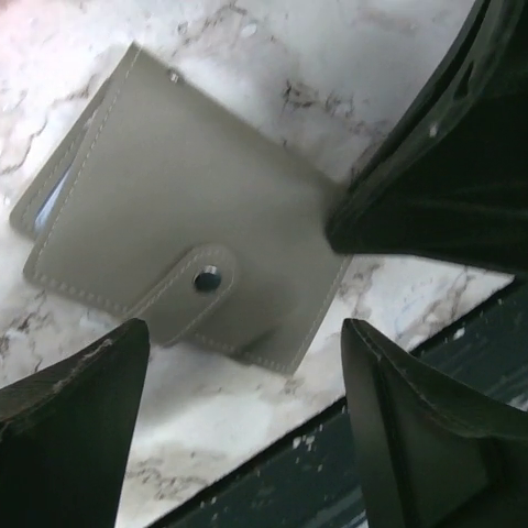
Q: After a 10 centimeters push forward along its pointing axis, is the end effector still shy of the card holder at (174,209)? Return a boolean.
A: false
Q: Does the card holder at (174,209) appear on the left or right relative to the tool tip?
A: left
